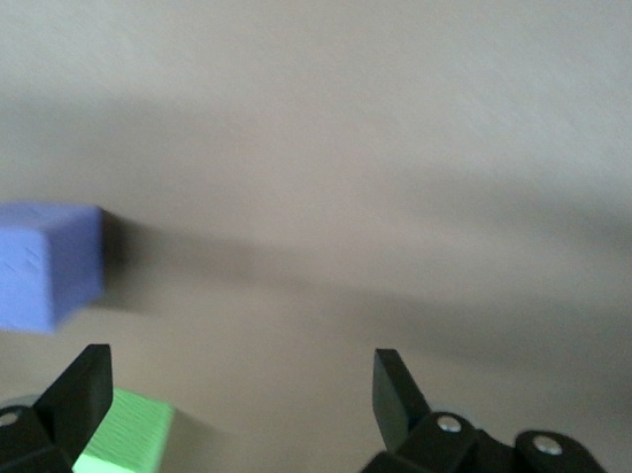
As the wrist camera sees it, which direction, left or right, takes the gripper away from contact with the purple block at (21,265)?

Right.

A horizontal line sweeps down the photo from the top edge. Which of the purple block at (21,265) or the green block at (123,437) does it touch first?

The purple block.

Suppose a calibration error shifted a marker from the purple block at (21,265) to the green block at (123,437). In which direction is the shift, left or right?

Right.

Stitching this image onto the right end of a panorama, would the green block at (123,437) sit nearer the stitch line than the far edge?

Yes.

